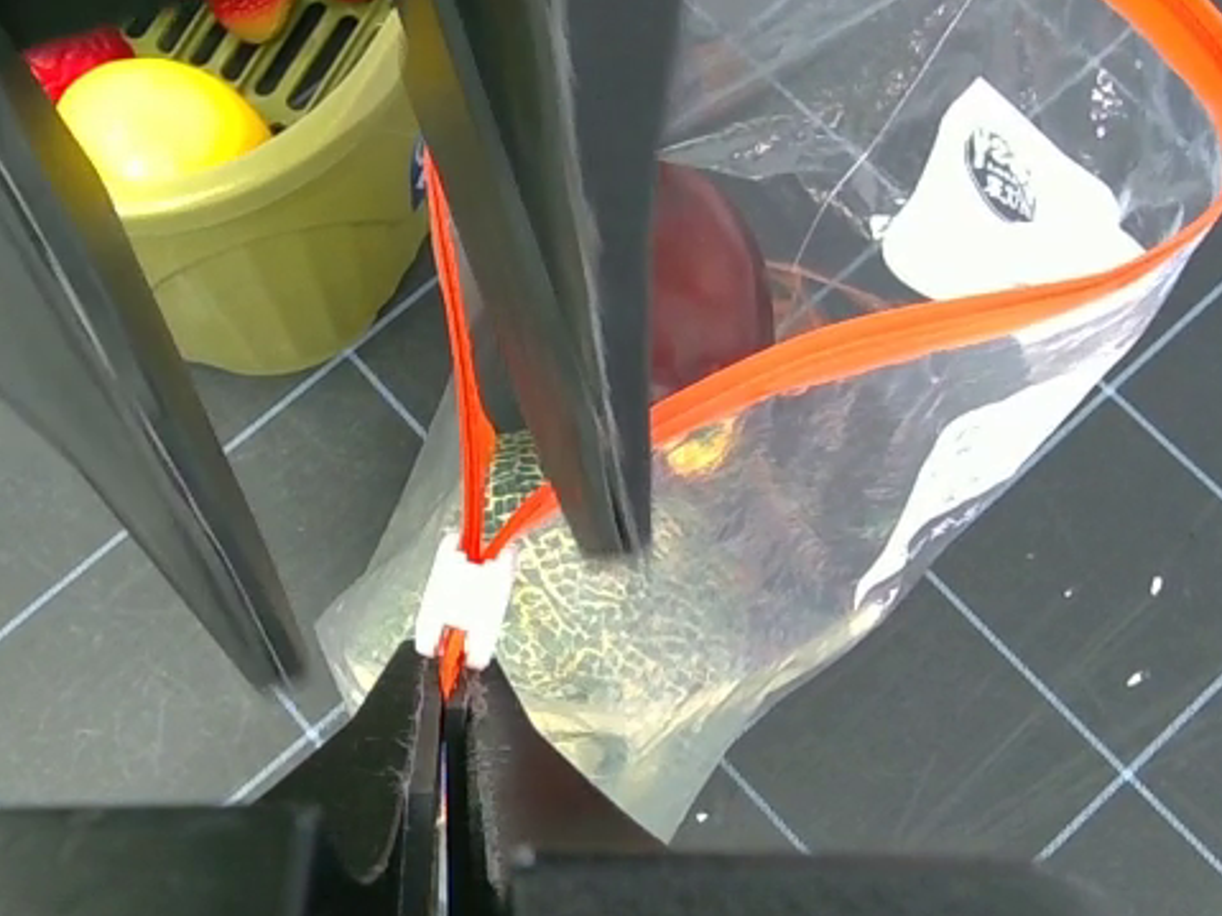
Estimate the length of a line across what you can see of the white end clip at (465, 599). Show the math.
Physical size ≈ 1.0 cm
Opposite edges: (428, 588), (506, 611)
Size in the image = sqrt((506 - 428)^2 + (611 - 588)^2) = 81 px
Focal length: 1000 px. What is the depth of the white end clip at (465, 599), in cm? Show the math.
Depth = focal length * physical size / size in the image = 1000 * 1.0 / 81 = 12.3 cm
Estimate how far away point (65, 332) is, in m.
0.08
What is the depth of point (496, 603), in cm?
12.6
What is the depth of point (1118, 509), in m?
0.38
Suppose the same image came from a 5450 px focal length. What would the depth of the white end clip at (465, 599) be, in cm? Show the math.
Depth = focal length * physical size / size in the image = 5450 * 1.0 / 81 = 67.3 cm
